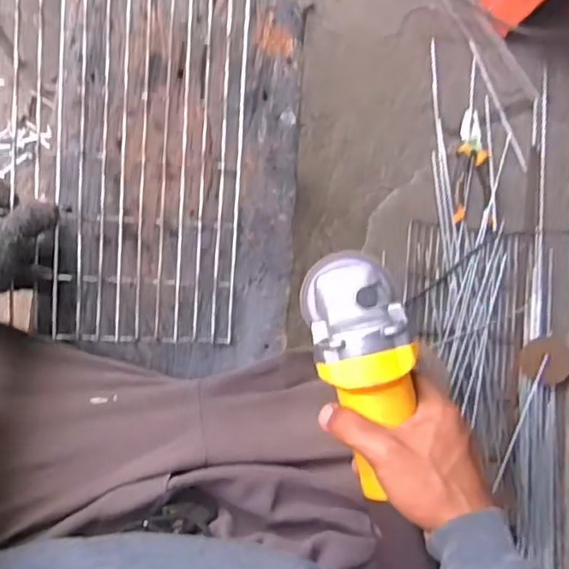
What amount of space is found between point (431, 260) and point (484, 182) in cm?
16.5

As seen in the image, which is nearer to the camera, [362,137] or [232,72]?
[232,72]

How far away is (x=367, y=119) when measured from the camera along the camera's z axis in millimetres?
1087

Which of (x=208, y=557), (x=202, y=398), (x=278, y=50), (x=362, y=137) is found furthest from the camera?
(x=362, y=137)

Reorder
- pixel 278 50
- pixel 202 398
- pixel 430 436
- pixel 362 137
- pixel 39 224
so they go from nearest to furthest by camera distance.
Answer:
pixel 430 436
pixel 39 224
pixel 202 398
pixel 278 50
pixel 362 137

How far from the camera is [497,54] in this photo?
1126 millimetres

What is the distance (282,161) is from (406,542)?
37.0 cm

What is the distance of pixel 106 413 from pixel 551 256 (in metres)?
0.864

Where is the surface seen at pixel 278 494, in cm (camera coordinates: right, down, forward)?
(-0.6, 16.4, 46.6)

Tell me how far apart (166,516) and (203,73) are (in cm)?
39.5

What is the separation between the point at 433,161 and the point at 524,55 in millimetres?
282

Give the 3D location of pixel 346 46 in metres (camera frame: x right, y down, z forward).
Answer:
(0.103, -0.420, 1.095)

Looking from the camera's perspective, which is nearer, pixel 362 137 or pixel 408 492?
pixel 408 492

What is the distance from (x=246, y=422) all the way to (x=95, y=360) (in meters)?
0.153

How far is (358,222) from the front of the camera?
105.0 cm

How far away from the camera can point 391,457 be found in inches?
16.30

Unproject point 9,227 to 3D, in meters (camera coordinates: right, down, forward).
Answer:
(-0.221, -0.046, 0.458)

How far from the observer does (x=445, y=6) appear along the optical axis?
3.687ft

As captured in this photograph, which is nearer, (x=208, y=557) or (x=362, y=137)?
(x=208, y=557)

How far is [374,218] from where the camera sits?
3.465 ft

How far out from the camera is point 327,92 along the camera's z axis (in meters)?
1.087

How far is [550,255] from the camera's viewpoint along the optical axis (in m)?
1.088

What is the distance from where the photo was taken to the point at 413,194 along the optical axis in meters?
1.065
